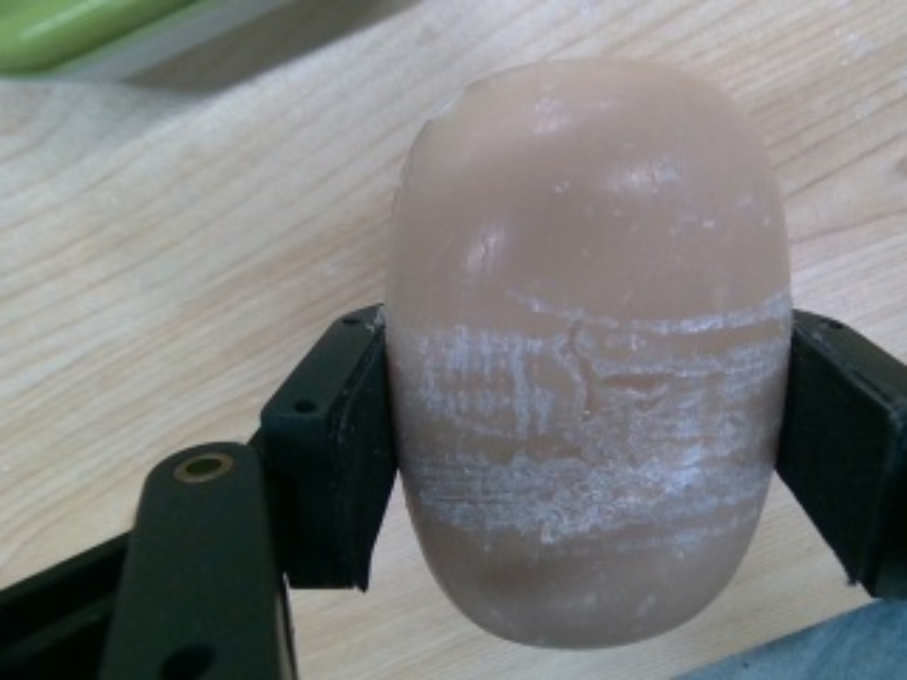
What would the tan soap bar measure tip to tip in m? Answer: 0.072 m.
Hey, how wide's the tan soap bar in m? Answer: 0.047 m.
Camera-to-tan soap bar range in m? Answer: 0.064 m.
